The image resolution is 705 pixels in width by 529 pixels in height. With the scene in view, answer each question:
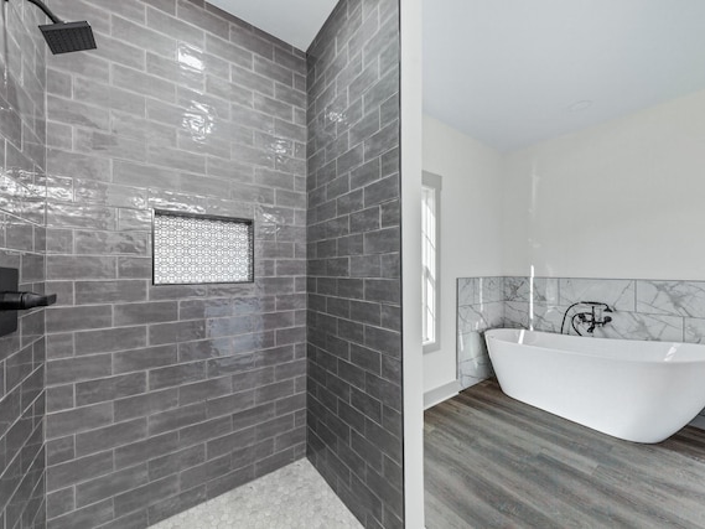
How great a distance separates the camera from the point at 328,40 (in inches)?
70.7

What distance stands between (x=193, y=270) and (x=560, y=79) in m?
2.95

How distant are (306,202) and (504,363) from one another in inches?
92.5

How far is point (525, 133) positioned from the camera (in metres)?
2.94

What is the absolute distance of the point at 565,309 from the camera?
120 inches

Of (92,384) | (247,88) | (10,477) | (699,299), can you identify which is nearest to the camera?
(10,477)

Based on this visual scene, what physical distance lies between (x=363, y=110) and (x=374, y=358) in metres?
1.27

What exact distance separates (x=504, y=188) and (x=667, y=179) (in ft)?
4.38

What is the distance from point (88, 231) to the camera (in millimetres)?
1395

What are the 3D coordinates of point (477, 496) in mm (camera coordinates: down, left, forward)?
(1330, -721, 1636)

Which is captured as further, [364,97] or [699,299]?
[699,299]

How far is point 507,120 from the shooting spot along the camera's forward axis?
278 centimetres

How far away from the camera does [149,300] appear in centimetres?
153

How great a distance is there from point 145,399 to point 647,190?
391 cm

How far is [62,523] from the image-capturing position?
52.9 inches

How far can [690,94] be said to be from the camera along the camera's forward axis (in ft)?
7.01

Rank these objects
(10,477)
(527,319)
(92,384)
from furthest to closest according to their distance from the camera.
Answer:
(527,319), (92,384), (10,477)

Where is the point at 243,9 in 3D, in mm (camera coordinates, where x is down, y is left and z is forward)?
(-1499, 637, 1713)

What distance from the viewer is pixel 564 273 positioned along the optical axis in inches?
119

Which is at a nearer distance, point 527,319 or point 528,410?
point 528,410

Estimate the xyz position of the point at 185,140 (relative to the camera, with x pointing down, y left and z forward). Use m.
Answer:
(-0.68, 0.92, 1.62)

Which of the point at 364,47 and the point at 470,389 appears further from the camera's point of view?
the point at 470,389

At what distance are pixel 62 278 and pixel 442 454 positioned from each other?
245cm
